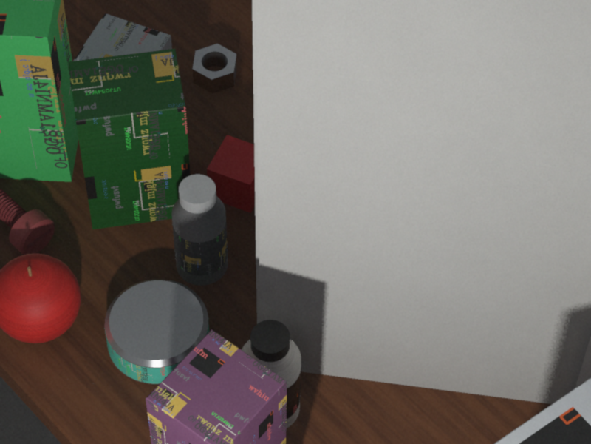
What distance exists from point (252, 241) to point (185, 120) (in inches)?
5.78

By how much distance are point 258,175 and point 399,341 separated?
0.223 meters

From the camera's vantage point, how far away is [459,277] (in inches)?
47.28

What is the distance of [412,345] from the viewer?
4.221ft

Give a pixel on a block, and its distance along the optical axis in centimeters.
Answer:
(234, 173), 141.1 centimeters

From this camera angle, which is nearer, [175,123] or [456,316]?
[456,316]

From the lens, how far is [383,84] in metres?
1.039

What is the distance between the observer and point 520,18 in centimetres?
97.3

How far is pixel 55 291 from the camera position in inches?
51.71

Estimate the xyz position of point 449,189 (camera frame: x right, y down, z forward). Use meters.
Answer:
(0.106, -0.022, 1.118)

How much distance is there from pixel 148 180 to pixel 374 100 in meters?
0.376

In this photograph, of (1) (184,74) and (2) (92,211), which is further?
(1) (184,74)

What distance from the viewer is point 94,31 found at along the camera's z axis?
1.527 meters

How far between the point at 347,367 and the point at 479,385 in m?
0.108

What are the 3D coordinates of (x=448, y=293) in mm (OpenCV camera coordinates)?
(114, 53, 1220)

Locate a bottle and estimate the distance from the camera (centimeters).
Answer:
(199,231), 133.1 centimeters

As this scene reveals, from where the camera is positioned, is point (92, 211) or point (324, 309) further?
point (92, 211)

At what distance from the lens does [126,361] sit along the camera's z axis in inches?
51.75

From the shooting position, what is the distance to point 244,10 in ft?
5.178
